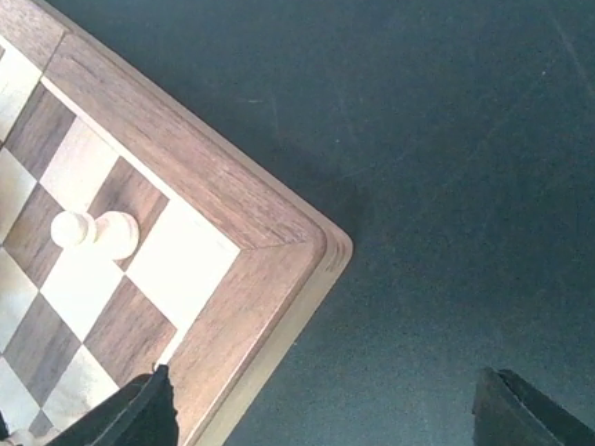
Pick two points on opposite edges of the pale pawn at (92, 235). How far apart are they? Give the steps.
Physical size ≈ 2.8 cm
Opposite edges: (51, 235), (138, 235)
Apparent size = 138 − 51 = 87 px
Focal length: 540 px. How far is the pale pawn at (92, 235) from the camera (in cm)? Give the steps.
Depth = focal length × physical size / apparent size = 540 × 2.8 / 87 = 17.4 cm
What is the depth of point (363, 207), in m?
0.177
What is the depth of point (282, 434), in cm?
17.8
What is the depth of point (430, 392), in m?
0.160
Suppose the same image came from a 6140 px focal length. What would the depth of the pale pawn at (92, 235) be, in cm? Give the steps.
Depth = focal length × physical size / apparent size = 6140 × 2.8 / 87 = 197.6 cm
